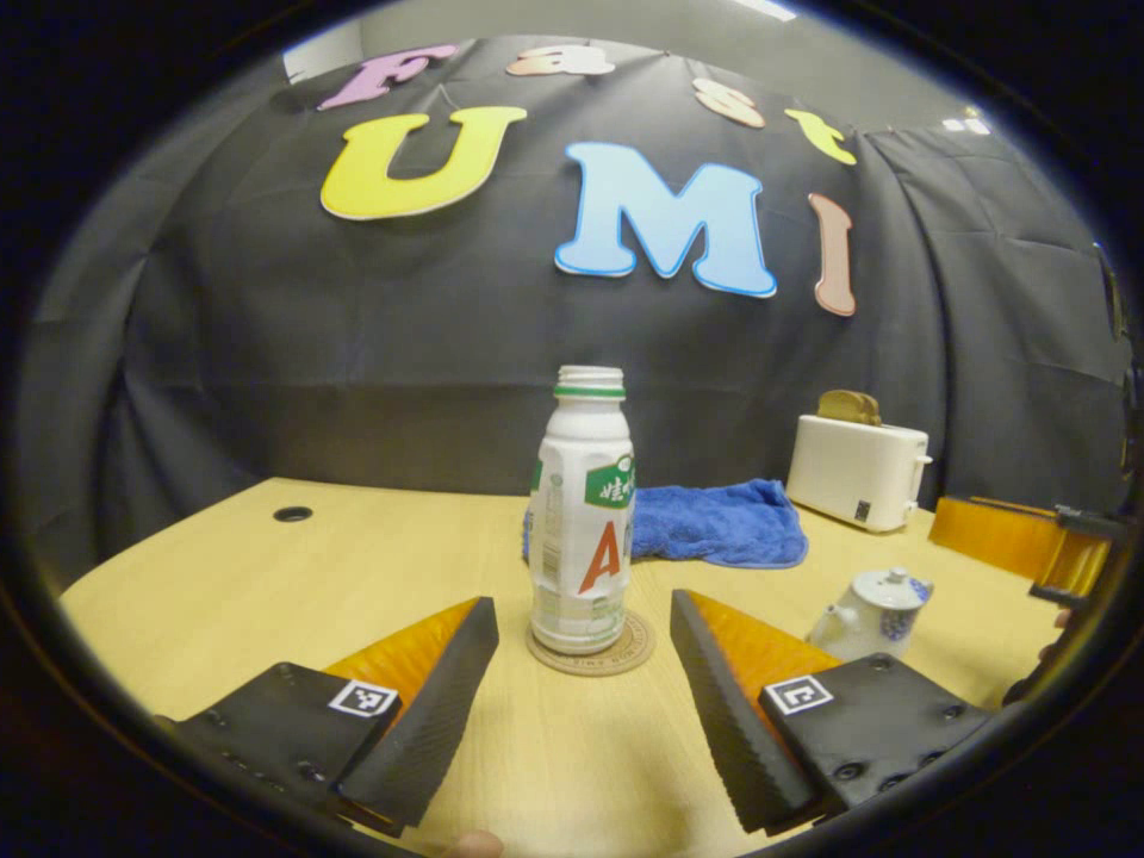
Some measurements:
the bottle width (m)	0.058
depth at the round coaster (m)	0.231
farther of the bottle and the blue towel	blue towel
